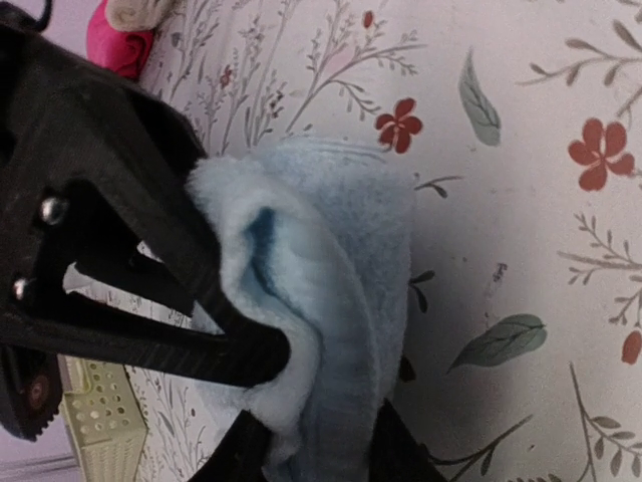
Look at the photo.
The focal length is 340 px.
From where the picture was taken, point (311, 184) is about 78 millimeters away.
The straight-line distance between point (485, 204) and point (311, 184) is 48 millimeters.
The distance between the camera and point (267, 451) comes out to 67 millimeters.
The estimated distance from point (268, 231) to point (290, 438) is 49 millimeters.
Point (485, 204) appears at a camera distance of 86 millimeters.
Seen from the camera, point (532, 416) lies at a depth of 73 millimeters.
In camera coordinates, point (268, 231) has a depth of 69 millimeters.
